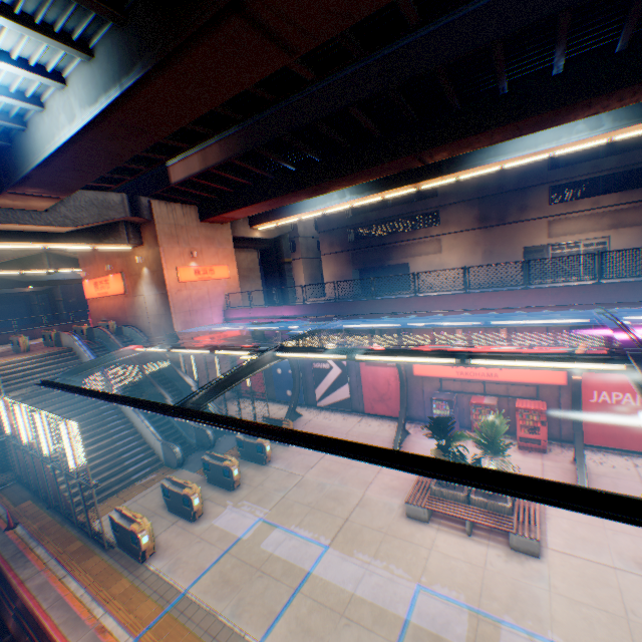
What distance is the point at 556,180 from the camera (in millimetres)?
28984

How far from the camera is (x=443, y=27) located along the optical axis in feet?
35.0

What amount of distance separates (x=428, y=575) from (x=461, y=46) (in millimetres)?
16335

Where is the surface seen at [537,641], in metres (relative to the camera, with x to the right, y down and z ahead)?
(4.91, 7.27, 7.29)

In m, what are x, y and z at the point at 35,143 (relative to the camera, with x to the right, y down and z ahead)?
(-9.97, -6.18, 11.21)

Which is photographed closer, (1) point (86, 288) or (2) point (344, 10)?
(2) point (344, 10)

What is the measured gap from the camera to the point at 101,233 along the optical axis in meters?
20.0

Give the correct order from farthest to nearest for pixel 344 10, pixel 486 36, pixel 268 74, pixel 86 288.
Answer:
1. pixel 86 288
2. pixel 486 36
3. pixel 268 74
4. pixel 344 10

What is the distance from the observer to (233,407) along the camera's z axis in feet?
78.4

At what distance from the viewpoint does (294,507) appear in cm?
1259

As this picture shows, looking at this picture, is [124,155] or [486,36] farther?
[124,155]

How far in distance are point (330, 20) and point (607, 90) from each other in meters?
11.1

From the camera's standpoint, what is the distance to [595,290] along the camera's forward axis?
12969 millimetres

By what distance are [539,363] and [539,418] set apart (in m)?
11.0

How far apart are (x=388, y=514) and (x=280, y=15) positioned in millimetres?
14410

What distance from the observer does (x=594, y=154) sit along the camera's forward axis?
27.9 metres

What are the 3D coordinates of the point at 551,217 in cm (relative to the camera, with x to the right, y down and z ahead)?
(2127, -959, 2966)

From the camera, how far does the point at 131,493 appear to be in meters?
14.8

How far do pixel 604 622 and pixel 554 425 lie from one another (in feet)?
27.6

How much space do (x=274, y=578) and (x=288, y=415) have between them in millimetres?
10405

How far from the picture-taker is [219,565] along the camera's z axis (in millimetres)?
10336

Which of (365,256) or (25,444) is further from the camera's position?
(365,256)

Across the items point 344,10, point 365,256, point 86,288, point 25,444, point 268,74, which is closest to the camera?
point 344,10
